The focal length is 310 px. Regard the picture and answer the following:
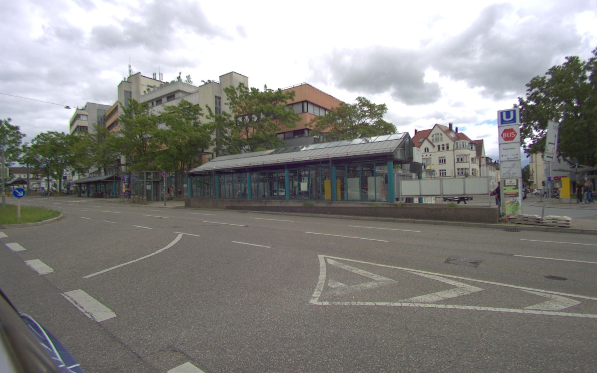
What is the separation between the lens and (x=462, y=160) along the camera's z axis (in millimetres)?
73255

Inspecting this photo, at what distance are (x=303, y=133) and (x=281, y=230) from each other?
3399 centimetres

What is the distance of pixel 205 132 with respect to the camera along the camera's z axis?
3787cm

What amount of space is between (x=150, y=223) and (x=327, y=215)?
29.7 feet

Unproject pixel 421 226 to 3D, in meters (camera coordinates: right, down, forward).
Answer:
(5.24, 1.62, 12.72)

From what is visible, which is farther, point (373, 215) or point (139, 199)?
point (139, 199)

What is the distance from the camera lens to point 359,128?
27121 millimetres

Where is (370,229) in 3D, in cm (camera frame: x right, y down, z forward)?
(276, 154, 1114)

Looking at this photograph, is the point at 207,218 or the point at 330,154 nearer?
the point at 207,218

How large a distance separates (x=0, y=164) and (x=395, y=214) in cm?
2953

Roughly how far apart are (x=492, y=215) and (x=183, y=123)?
3600 centimetres

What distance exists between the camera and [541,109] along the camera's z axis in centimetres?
4485

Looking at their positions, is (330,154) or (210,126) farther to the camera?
(210,126)

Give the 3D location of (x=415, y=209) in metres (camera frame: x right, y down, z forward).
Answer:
(5.75, 1.10, 14.63)

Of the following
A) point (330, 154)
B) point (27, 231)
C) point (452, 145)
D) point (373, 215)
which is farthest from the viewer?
point (452, 145)

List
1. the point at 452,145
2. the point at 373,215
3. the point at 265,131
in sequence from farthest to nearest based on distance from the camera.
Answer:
1. the point at 452,145
2. the point at 265,131
3. the point at 373,215

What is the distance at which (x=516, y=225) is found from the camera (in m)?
12.0

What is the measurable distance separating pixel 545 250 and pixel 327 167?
15.1 m

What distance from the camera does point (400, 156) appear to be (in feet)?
63.8

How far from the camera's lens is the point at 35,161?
61982 millimetres

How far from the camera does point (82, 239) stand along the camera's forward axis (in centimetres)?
814

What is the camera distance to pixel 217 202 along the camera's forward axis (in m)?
24.8

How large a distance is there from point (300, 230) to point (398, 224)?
17.1 ft
